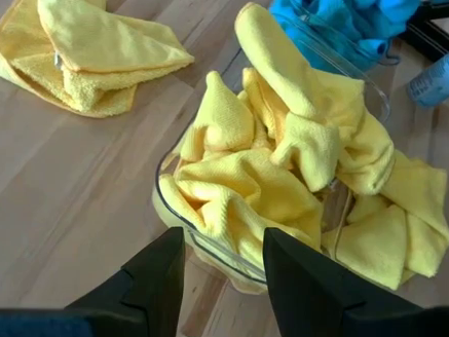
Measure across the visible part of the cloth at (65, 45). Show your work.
True span: about 15.7 cm
Edge pixels: (2, 18), (145, 80)
Apparent span = sqrt((145 - 2)^2 + (80 - 18)^2) = 156 px
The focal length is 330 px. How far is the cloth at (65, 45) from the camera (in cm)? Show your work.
Distance from the camera = focal length * true span / apparent span = 330 * 15.7 / 156 = 33.2 cm
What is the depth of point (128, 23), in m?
0.392
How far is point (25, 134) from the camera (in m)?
0.319
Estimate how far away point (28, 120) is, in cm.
32.4
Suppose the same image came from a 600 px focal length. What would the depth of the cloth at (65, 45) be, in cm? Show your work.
Distance from the camera = focal length * true span / apparent span = 600 * 15.7 / 156 = 60.4 cm
